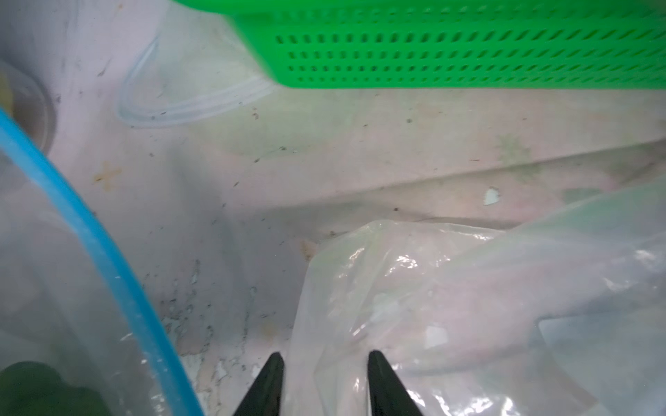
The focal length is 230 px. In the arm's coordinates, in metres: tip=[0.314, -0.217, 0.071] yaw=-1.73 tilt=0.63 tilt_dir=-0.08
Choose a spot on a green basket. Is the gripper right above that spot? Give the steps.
Green basket: at (338, 44)
Spot straight below the gripper: (331, 319)
Offset right in the image ~ 0.007 m
Offset up in the image ~ 0.139 m
Image right, in the arm's axes = (cos(yaw), sin(yaw)) = (cos(-1.73), sin(-1.73)) = (-0.159, -0.987)
Image up, in the arm's axes = (-sin(yaw), cos(yaw)) = (0.987, -0.159)
Move = offset right * image right + offset up * image up = 0.007 * (-0.159, -0.987) + 0.139 * (0.987, -0.159) = (0.136, -0.029) m
Goal = tip + move = (0.314, -0.217) + (0.136, -0.029) = (0.450, -0.246) m
Distance to move = sqrt(0.136**2 + (-0.029)**2) = 0.139 m
Lined up (within 0.02 m)? 0.139 >= 0.02, so no
